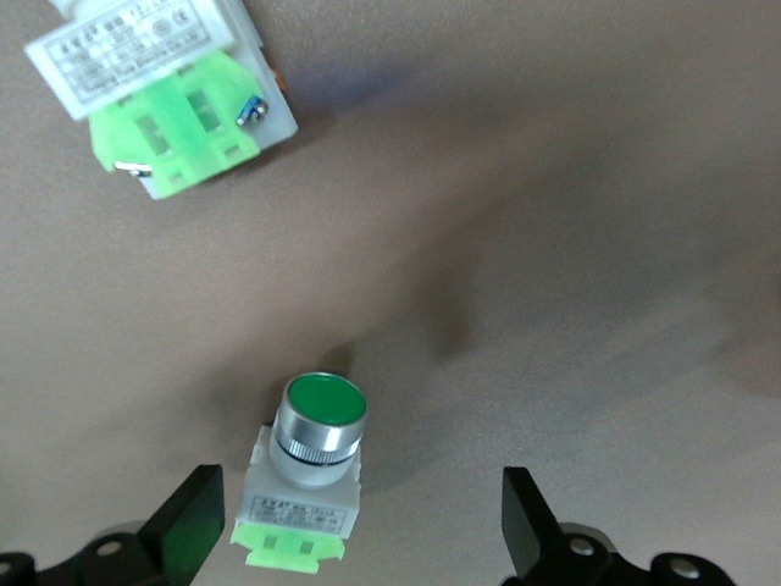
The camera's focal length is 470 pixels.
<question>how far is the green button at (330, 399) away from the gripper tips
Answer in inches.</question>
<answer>The gap is 1.5 in.</answer>
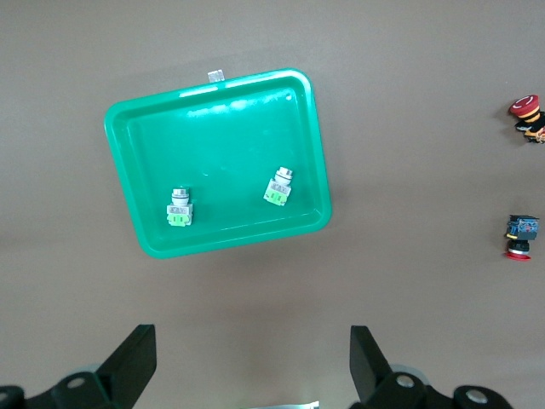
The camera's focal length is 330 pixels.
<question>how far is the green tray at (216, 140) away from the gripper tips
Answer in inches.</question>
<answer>The gap is 17.0 in.</answer>
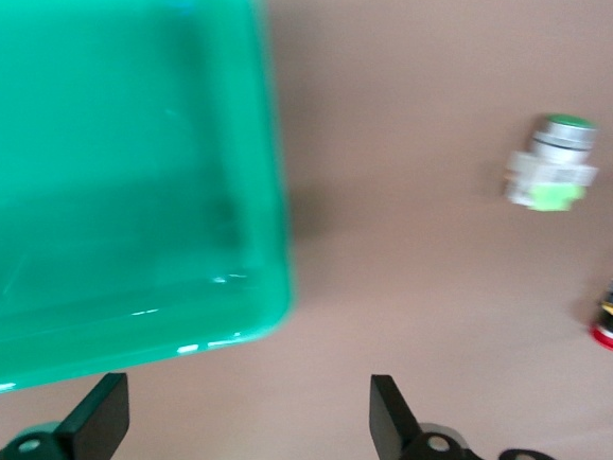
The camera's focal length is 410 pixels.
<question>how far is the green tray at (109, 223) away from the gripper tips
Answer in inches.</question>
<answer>The gap is 6.2 in.</answer>
